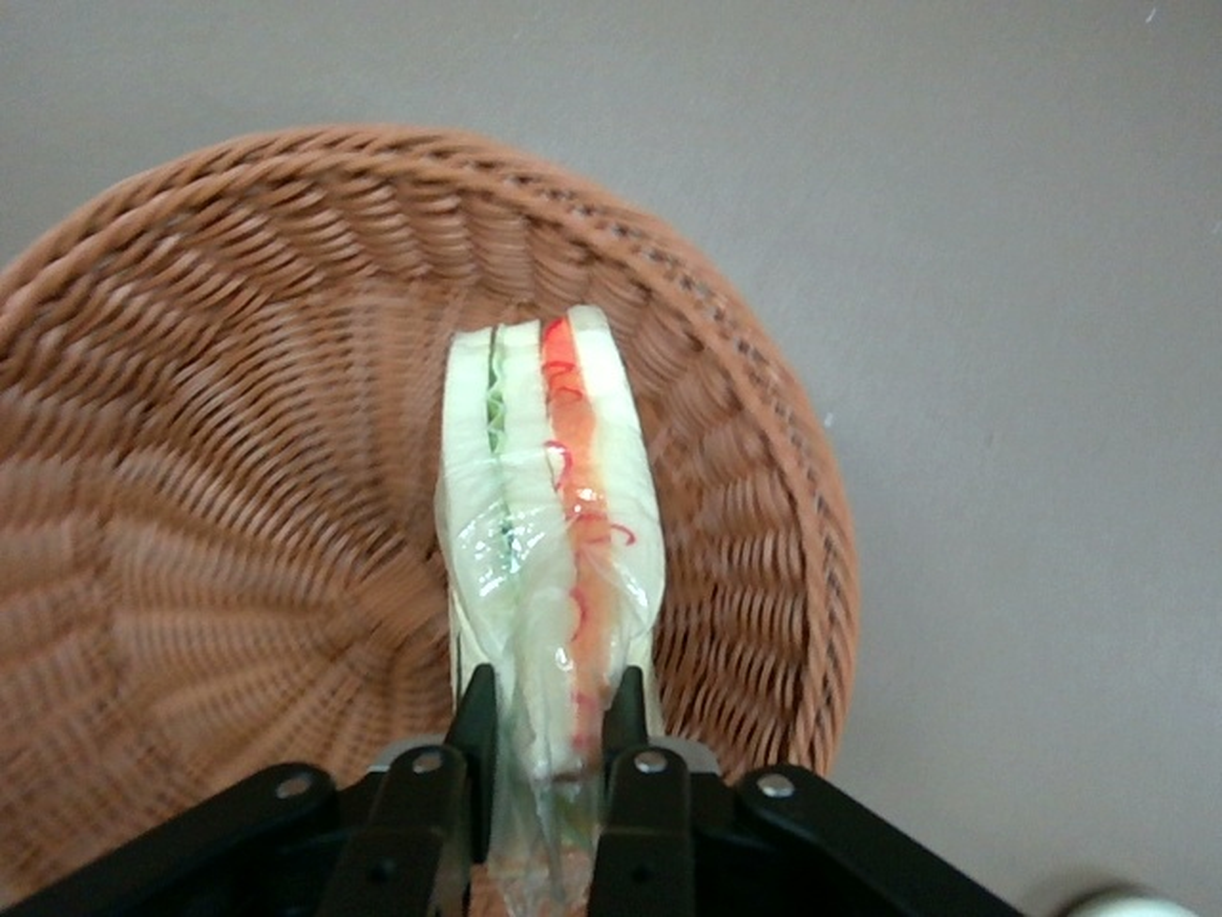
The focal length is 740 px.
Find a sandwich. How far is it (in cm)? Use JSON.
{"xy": [545, 545], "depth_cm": 15.8}
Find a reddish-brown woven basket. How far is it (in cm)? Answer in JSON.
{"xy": [210, 440], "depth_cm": 25.8}
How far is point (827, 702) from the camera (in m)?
0.23
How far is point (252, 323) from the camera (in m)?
0.26
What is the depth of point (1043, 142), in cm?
26.9
